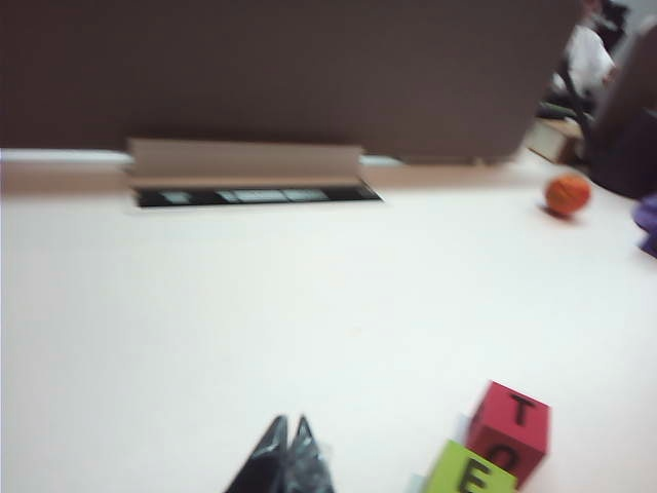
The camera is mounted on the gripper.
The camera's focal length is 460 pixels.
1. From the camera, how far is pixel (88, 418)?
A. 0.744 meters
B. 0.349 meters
B
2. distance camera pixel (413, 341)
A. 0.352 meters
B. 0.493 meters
B
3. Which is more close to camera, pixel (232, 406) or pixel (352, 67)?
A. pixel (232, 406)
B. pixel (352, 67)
A
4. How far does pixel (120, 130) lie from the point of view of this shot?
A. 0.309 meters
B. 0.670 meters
B
